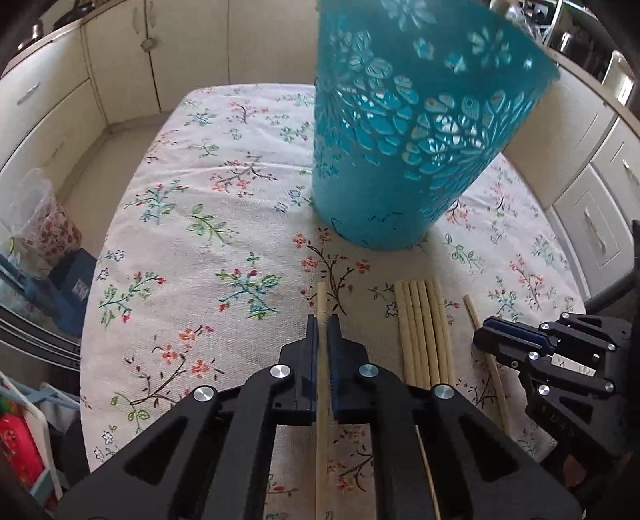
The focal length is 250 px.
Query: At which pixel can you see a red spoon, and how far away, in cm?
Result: I can't tell, because I don't see any red spoon.
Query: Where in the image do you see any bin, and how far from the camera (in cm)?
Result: column 400, row 160, 10.0cm
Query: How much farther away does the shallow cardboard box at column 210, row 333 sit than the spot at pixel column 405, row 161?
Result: I can't find the shallow cardboard box in this picture.
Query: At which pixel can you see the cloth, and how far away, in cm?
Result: column 224, row 248, 15.3cm
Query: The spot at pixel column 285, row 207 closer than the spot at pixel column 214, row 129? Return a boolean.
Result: True
